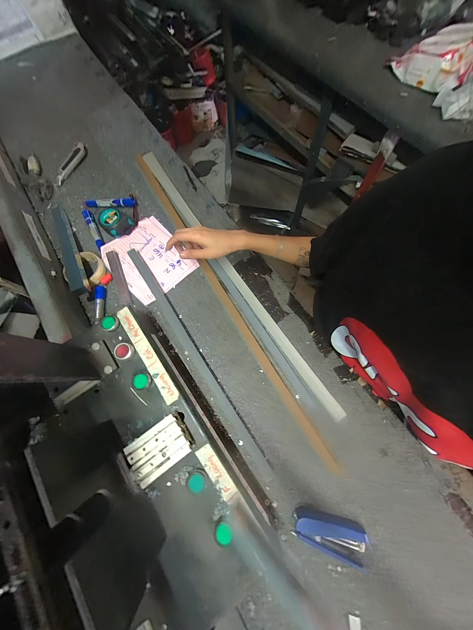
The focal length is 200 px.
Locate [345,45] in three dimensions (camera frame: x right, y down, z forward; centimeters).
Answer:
(30.1, -74.5, 55.8)

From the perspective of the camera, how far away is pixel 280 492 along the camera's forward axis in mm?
355

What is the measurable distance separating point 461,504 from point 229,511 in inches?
15.42

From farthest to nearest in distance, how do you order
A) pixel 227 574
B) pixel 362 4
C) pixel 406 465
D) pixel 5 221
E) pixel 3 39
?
pixel 3 39
pixel 362 4
pixel 5 221
pixel 406 465
pixel 227 574

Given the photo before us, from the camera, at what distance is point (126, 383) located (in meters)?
0.337

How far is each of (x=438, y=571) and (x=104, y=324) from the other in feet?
2.181

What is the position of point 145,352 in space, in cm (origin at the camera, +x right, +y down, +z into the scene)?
(-15.9, 6.6, 35.3)

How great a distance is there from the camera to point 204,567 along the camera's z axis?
26.9 cm

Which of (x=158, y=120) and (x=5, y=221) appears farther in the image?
(x=158, y=120)

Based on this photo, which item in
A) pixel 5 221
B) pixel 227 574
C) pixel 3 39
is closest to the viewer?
pixel 227 574

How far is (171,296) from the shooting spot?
46.8cm

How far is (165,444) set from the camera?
0.290 metres

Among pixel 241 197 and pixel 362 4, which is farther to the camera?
pixel 241 197

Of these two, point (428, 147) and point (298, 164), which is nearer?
point (428, 147)

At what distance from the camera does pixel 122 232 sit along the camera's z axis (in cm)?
49.9

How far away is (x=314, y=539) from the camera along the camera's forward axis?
12.41 inches

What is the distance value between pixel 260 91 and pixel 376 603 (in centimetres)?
151.0

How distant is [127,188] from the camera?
539 mm

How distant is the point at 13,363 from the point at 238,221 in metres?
1.594

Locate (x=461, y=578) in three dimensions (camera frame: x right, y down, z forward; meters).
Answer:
(0.344, 0.402, 0.308)

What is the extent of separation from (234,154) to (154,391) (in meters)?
1.263

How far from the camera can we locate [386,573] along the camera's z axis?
31.5 centimetres

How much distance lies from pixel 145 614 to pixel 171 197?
0.736 m
